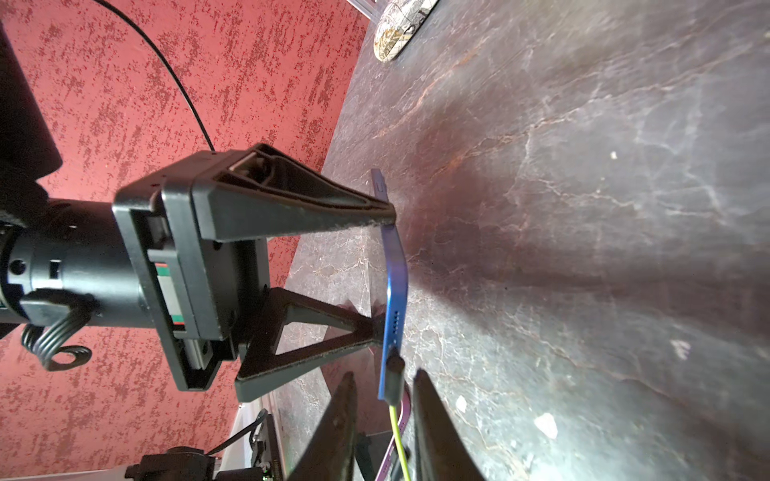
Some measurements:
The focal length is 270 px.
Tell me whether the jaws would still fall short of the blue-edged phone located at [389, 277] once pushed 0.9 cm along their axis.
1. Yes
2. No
1.
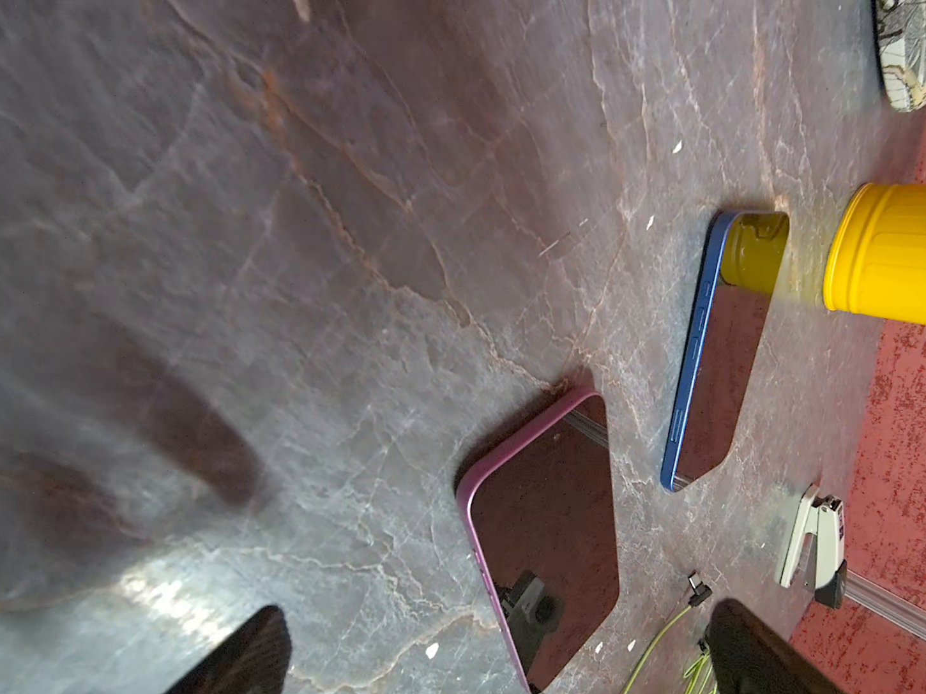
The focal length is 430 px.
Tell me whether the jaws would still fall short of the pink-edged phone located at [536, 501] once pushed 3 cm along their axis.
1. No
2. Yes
2.
